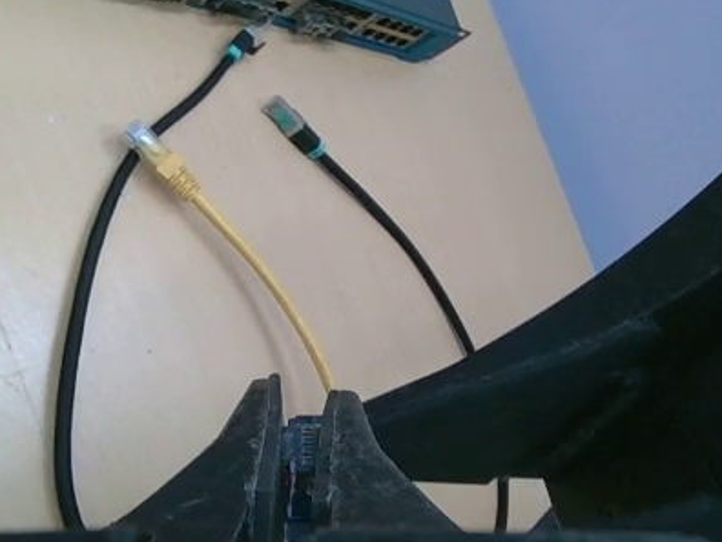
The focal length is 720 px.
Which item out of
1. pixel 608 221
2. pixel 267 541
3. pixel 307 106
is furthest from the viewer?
pixel 608 221

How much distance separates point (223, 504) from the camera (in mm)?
83

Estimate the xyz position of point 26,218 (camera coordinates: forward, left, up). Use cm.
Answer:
(28.8, 13.7, 2.1)

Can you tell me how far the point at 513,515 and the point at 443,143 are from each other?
0.948ft

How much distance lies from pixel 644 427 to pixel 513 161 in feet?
1.717

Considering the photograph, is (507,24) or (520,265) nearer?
(520,265)

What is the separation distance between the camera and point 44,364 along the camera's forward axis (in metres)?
0.272

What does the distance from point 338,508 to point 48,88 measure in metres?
0.293

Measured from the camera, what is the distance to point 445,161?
1.881 feet

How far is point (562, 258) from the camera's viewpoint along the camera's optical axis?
0.688 metres

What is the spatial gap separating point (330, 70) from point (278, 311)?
195mm

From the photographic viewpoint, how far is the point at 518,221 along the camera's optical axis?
63.8 cm

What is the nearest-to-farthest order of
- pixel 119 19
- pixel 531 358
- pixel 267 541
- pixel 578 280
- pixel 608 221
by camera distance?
1. pixel 267 541
2. pixel 531 358
3. pixel 119 19
4. pixel 578 280
5. pixel 608 221

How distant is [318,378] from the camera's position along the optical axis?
38.5cm

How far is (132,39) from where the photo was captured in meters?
0.364

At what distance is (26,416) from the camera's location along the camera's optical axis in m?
0.260

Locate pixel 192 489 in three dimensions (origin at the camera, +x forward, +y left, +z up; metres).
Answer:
(0.088, 0.021, -0.028)

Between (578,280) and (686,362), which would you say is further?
(578,280)

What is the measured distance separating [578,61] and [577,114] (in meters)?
0.051

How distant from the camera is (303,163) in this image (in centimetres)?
43.7

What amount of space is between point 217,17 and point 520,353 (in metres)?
0.330

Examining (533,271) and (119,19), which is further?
(533,271)

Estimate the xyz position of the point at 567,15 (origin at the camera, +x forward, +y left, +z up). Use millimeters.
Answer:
(734, -205, 253)
